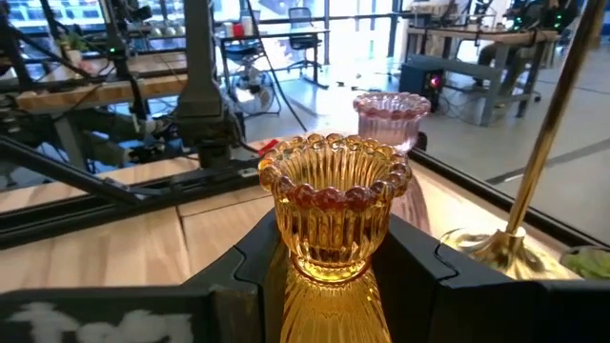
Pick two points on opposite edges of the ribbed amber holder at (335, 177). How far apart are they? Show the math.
Real size: about 3.7 cm
Opposite edges: (278, 225), (411, 173)
Size in pixels = sqrt((411 - 278)^2 + (225 - 173)^2) = 143 px
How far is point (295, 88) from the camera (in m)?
4.480
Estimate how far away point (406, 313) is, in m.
0.075
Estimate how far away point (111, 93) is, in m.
1.273
